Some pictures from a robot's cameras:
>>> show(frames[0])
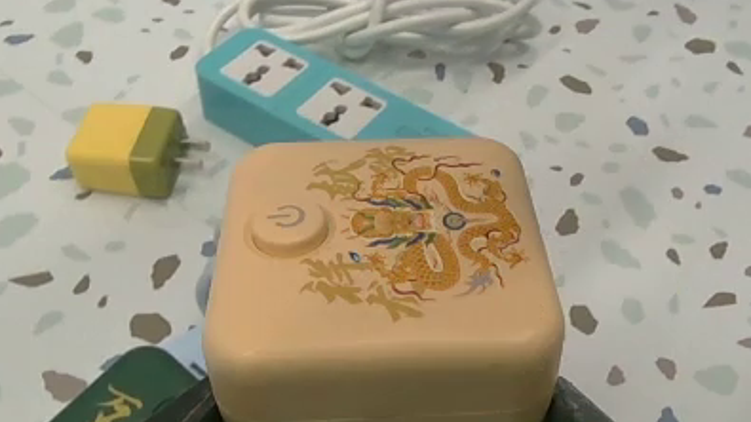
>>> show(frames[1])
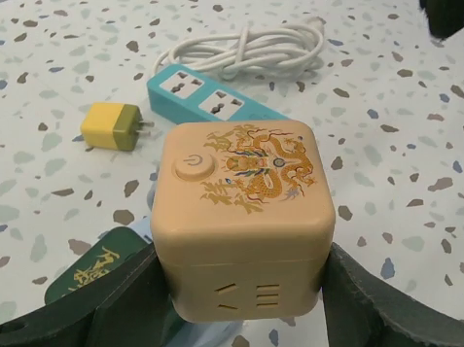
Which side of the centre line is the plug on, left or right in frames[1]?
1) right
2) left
2)
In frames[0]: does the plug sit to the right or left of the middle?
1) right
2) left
2)
